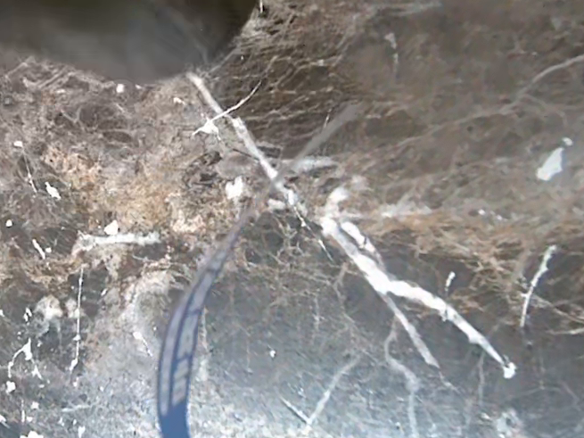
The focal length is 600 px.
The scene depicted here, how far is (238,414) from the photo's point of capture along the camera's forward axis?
0.817 feet

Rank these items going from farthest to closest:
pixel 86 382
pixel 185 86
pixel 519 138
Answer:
1. pixel 86 382
2. pixel 185 86
3. pixel 519 138

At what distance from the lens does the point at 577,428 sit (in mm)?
217

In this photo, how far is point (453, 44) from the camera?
0.718ft

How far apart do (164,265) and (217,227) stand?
30mm

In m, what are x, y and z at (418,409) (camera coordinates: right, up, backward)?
(0.044, -0.064, -0.230)

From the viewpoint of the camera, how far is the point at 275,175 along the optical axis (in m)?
0.238

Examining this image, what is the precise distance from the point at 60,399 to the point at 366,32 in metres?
0.204

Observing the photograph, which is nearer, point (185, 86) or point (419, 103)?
point (419, 103)

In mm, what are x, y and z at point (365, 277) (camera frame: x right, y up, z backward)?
(26, -20, -232)

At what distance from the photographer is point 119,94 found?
0.836ft

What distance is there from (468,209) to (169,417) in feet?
0.480

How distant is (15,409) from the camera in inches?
11.03

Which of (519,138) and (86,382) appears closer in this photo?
(519,138)

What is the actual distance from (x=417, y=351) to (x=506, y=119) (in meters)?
0.082

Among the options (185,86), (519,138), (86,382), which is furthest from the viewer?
(86,382)

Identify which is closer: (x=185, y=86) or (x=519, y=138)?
(x=519, y=138)

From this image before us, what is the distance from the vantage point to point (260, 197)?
0.240 m

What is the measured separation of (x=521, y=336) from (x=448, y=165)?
0.196 ft

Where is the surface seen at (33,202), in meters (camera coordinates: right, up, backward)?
(-0.124, 0.007, -0.270)

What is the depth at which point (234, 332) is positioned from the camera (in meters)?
0.248

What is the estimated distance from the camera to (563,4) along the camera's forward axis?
0.210m

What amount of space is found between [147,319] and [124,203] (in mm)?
49
